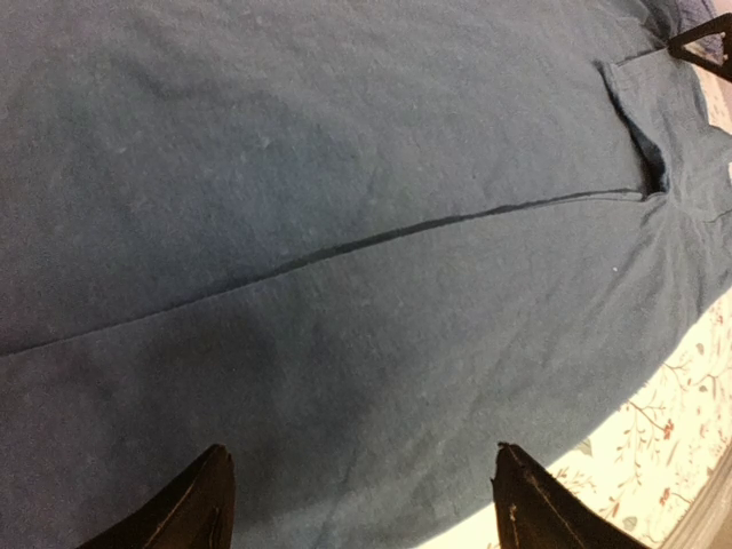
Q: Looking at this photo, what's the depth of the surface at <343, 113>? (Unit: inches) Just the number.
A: 5.3
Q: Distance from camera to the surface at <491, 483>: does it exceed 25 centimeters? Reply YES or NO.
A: NO.
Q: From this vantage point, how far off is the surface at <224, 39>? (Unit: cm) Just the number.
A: 12.2
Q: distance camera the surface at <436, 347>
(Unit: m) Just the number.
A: 0.137
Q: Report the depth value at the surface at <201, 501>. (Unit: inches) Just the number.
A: 2.8
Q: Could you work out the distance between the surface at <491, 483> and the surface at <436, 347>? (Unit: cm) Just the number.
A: 6.4
